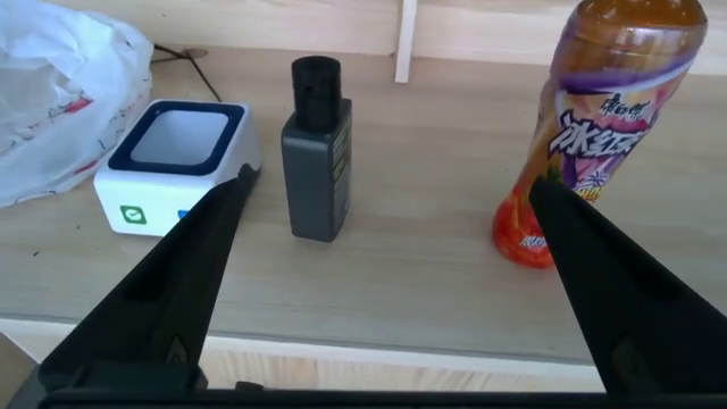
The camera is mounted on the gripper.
The true length of the grey bottle at x=316, y=159, not its pixel size, is 14 cm.
In this image, the depth of the grey bottle at x=316, y=159 is roughly 25 cm.
